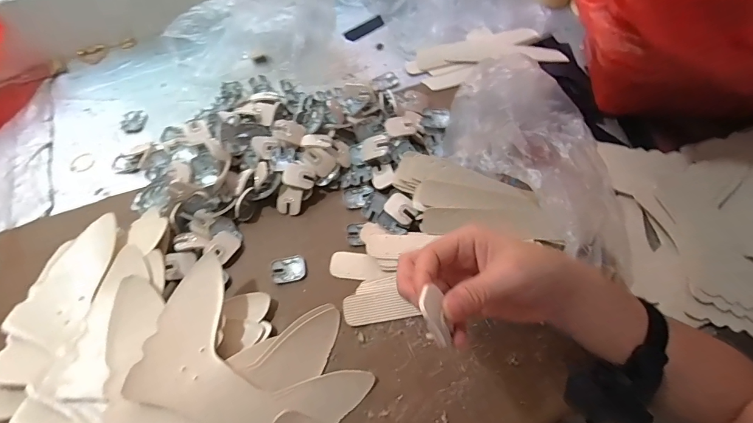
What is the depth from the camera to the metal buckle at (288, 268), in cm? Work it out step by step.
Opposite edges: (271, 274), (307, 266)
Real size across the view ≈ 4.4 cm
Size in the image = √((307 - 271)² + (274 - 266)²) = 37 px
Focal length ≈ 390 px
Depth = focal length × real size / size in the image = 390 × 4.4 / 37 = 46.4 cm
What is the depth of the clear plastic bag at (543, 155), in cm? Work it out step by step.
Opposite edges: (449, 113), (629, 259)
Real size across the view ≈ 26.2 cm
Size in the image = √((629 - 449)² + (259 - 113)²) = 232 px
Depth = focal length × real size / size in the image = 390 × 26.2 / 232 = 44.0 cm
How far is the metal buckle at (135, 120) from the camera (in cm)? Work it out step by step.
Opposite edges: (120, 122), (146, 122)
Real size across the view ≈ 4.1 cm
Size in the image = 146 - 120 = 26 px
Depth = focal length × real size / size in the image = 390 × 4.1 / 26 = 61.5 cm
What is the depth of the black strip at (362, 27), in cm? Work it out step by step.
Opposite edges: (345, 38), (382, 19)
Real size across the view ≈ 7.3 cm
Size in the image = √((382 - 345)² + (38 - 19)²) = 42 px
Depth = focal length × real size / size in the image = 390 × 7.3 / 42 = 67.8 cm
